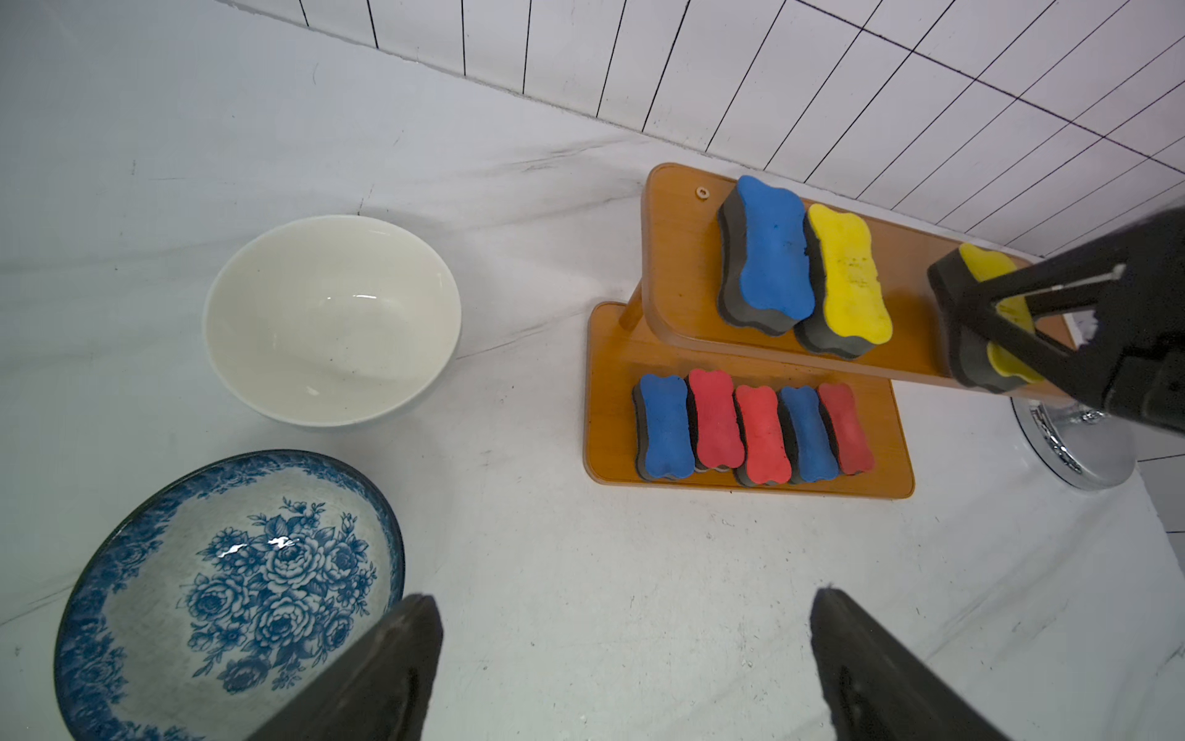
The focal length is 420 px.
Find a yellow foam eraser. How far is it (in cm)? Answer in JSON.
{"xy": [853, 304], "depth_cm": 18.7}
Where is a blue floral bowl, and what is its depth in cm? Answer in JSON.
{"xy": [228, 590], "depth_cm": 20.7}
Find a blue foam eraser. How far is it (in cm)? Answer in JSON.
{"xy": [808, 443], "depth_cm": 31.3}
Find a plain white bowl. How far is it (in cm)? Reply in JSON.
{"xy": [331, 320], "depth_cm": 27.1}
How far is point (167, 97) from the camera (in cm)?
29.7
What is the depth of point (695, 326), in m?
0.186
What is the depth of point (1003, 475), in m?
0.406
